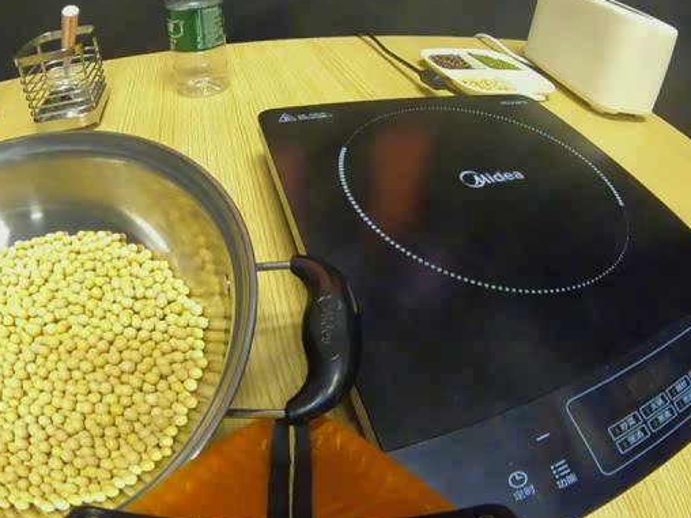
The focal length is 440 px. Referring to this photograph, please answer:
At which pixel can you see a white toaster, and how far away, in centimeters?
(601, 46), 39.5 centimeters

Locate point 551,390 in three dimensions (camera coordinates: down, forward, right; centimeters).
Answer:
(6.4, 16.1, 8.7)

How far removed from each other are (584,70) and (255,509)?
581mm

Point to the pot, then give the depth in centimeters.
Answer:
(17, 322), 19.3 centimeters

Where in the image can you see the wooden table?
[289,78]

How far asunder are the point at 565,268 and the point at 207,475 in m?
0.194

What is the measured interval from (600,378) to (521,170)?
161 mm

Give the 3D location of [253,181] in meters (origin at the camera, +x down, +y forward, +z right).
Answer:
(-0.068, 0.329, -0.071)

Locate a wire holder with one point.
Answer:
[61,76]

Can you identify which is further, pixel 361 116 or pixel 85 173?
pixel 361 116

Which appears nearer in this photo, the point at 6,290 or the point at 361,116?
the point at 6,290

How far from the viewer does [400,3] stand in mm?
644

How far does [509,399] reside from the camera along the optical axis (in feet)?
0.521

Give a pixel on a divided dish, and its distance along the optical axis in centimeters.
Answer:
[486, 67], 48.6 centimeters

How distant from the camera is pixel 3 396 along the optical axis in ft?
0.531

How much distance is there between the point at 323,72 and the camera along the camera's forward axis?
499 mm

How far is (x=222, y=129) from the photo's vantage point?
0.388 metres

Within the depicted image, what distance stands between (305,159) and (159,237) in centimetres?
10.4

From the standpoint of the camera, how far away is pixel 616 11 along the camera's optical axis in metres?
0.348

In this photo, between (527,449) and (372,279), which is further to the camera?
(372,279)

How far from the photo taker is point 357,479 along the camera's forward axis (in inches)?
4.00

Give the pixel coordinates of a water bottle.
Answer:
(193,10)

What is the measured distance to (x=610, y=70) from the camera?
1.320ft
